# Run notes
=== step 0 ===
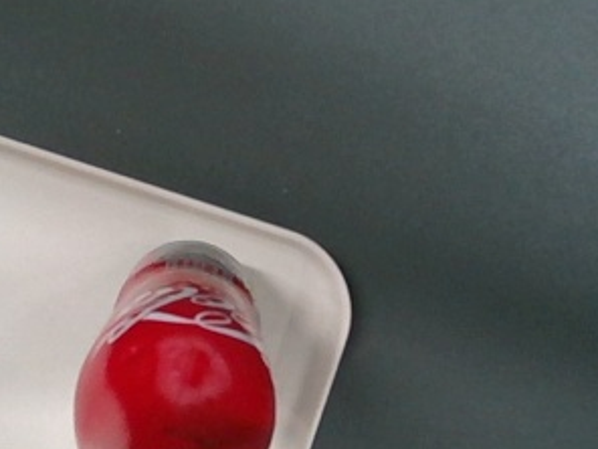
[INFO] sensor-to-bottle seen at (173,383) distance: 17 centimetres.
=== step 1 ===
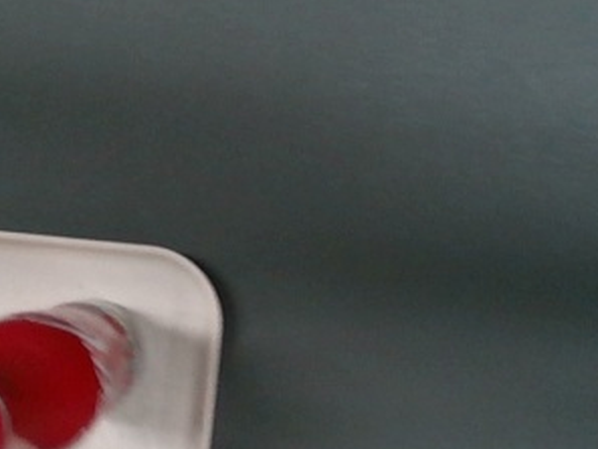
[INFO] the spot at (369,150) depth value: 39 centimetres.
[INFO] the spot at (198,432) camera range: 37 centimetres.
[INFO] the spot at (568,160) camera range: 39 centimetres.
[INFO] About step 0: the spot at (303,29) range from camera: 34 centimetres.
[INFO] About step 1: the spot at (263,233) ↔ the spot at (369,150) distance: 6 centimetres.
